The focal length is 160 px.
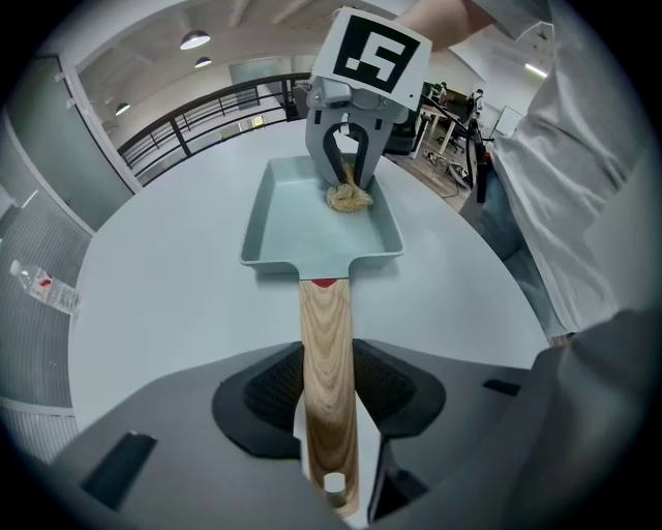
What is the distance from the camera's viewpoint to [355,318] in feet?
0.47

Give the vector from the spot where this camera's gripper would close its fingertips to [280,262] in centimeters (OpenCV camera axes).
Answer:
(-5.0, -5.7, 2.9)

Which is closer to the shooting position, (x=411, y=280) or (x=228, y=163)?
(x=411, y=280)

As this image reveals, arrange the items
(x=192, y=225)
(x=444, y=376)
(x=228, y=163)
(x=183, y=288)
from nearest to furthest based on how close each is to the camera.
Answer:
(x=444, y=376) → (x=183, y=288) → (x=192, y=225) → (x=228, y=163)

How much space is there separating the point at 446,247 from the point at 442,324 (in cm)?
10.8

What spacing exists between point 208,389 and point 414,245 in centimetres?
28.2

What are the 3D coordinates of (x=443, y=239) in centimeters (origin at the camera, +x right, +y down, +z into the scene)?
(16.7, -3.8, 19.1)

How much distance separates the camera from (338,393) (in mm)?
84

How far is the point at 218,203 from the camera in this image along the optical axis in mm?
221

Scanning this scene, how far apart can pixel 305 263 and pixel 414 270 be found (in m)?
0.13

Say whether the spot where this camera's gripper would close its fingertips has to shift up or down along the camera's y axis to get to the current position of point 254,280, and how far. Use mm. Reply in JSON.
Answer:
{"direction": "up", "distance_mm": 38}

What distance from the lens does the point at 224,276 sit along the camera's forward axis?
16.4 cm

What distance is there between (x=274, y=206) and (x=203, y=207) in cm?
13.6

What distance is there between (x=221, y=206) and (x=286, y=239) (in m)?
0.14

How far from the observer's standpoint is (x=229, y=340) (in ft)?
0.43

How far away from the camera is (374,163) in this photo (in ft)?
0.56

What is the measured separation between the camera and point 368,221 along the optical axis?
20.3 centimetres

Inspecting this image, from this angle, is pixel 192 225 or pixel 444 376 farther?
pixel 192 225

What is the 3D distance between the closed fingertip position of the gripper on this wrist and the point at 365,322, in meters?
0.04

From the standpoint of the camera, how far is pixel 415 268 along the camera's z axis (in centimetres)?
17.0

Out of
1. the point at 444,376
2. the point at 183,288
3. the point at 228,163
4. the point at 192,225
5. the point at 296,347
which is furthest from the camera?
the point at 228,163

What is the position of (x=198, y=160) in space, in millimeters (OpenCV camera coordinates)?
(-352, -289, 304)

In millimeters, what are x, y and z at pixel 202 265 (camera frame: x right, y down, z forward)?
(-160, -1, 170)

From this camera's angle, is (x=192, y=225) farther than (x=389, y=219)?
Yes

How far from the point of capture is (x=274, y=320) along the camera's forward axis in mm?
143

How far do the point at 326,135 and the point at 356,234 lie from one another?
12.4 cm

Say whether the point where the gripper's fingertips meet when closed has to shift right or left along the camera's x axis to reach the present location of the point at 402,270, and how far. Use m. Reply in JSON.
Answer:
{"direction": "right", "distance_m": 0.080}
